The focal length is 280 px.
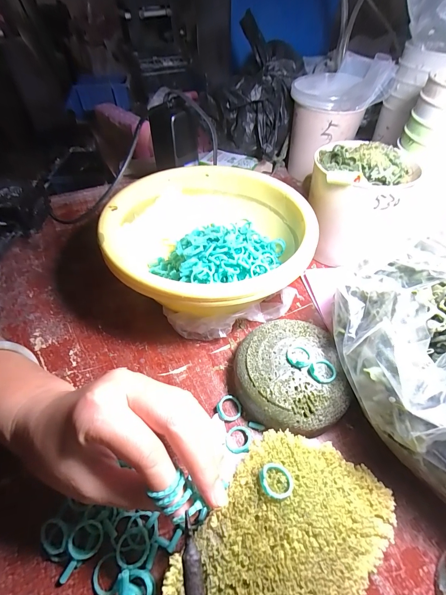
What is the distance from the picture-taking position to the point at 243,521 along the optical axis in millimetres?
176

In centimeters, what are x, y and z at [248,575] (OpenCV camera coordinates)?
(1.4, 15.7, 15.9)

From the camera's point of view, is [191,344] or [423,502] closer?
[423,502]

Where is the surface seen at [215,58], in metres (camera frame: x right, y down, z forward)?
(-0.019, -0.593, 0.707)

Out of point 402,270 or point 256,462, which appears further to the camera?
point 402,270

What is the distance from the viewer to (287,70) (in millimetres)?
465

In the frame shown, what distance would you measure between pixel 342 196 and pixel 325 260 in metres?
0.091

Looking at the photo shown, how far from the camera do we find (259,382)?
0.796 feet

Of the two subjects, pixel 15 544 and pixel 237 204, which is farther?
pixel 237 204

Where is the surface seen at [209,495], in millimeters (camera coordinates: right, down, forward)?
(-8, 111, 158)

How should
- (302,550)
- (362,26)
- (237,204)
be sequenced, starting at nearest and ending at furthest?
1. (302,550)
2. (237,204)
3. (362,26)

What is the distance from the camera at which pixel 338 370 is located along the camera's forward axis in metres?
0.247

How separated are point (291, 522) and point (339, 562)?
1.23 inches

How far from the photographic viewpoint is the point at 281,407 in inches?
9.09

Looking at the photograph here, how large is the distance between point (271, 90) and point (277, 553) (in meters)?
0.585

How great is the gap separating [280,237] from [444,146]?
19.5 centimetres

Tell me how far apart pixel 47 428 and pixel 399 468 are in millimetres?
263

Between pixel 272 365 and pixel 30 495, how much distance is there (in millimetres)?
213

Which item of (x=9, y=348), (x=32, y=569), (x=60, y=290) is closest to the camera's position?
(x=32, y=569)

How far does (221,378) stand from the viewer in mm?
281

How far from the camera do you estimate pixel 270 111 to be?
496 millimetres

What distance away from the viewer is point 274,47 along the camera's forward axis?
0.494 metres

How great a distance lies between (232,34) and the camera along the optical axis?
0.618 meters
